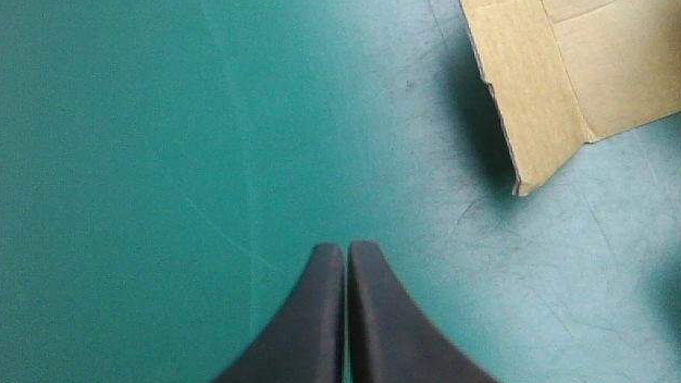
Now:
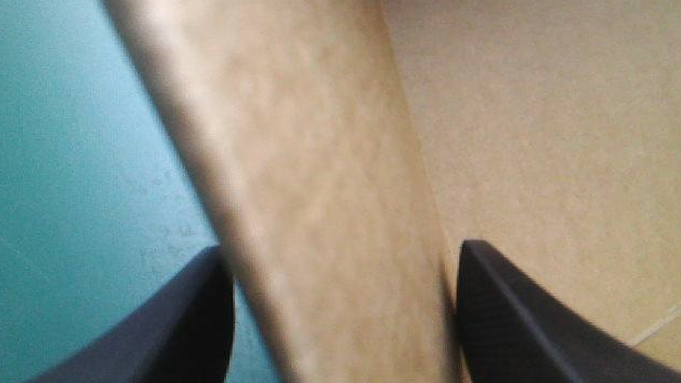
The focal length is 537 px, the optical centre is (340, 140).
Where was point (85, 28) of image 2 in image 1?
out of view
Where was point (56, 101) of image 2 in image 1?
out of view
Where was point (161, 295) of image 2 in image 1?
on the gripper
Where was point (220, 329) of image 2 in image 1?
on the gripper
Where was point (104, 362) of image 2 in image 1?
on the gripper
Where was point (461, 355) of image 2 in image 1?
on the gripper
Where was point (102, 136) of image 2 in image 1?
out of view
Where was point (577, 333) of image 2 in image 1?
on the gripper
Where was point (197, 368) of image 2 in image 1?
on the gripper
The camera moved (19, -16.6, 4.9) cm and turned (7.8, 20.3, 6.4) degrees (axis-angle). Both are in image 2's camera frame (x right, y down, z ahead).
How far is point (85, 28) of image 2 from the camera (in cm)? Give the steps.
Match in image 1: out of view, so can't triangulate
Depth by eye ≈ 44.1 cm
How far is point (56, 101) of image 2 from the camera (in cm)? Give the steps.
Match in image 1: out of view, so can't triangulate
Depth by eye ≈ 41.3 cm
